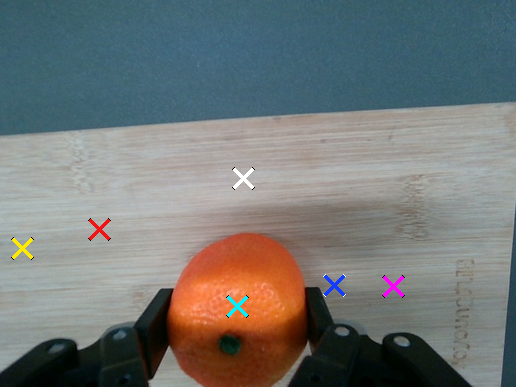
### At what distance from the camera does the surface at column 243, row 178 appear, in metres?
0.171 metres

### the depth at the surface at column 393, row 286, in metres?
0.179 metres

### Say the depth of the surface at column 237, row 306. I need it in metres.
0.125 metres

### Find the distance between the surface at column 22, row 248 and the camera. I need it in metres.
0.182 metres

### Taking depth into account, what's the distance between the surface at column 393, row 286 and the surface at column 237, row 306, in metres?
0.102 metres

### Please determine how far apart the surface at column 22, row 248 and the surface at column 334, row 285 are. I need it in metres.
0.184 metres

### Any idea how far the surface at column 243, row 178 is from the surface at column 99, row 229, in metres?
0.088 metres

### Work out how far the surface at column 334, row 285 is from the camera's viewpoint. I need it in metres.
0.180 metres

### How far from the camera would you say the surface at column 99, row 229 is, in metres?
0.178 metres

